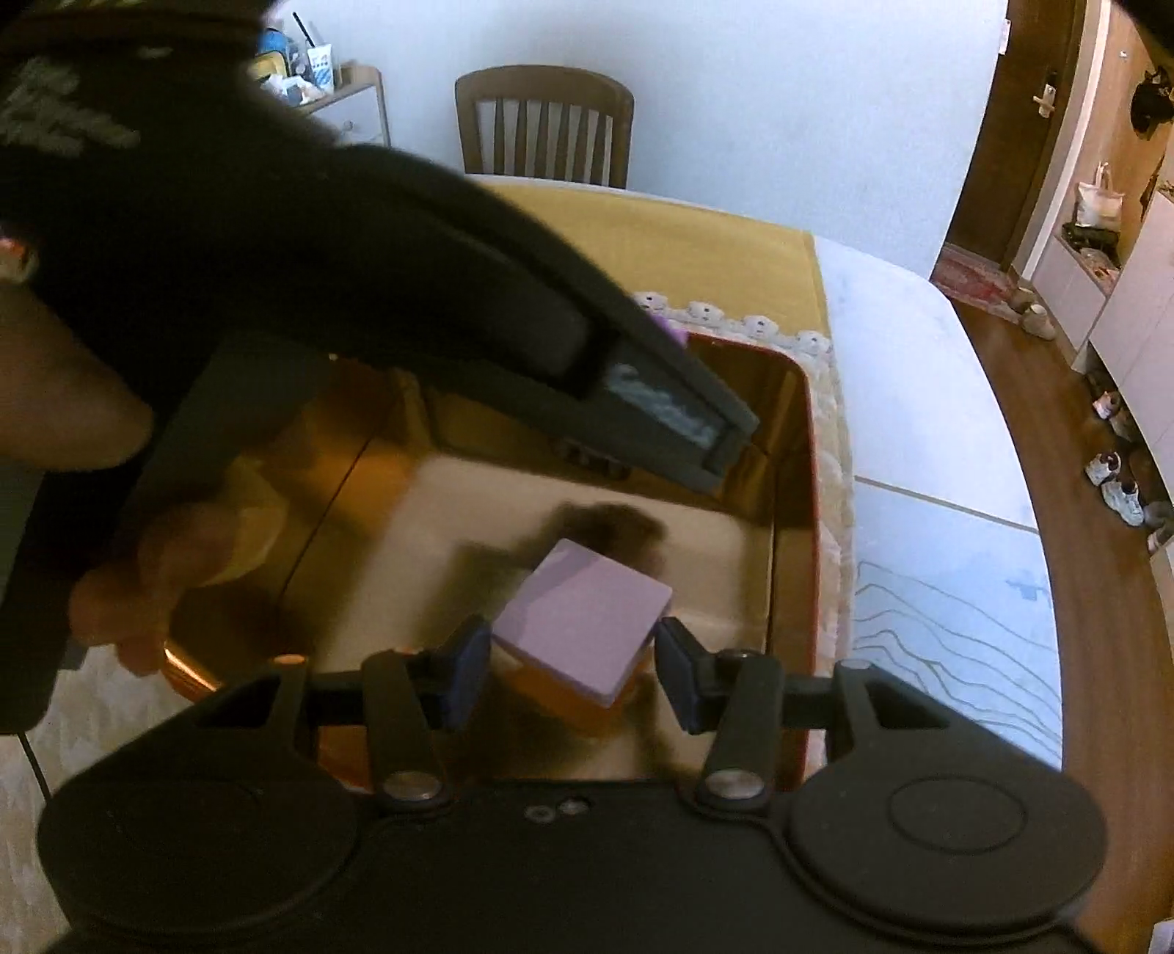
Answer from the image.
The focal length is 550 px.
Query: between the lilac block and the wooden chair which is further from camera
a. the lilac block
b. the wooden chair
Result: b
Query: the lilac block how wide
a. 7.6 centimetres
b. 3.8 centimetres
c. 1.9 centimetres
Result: b
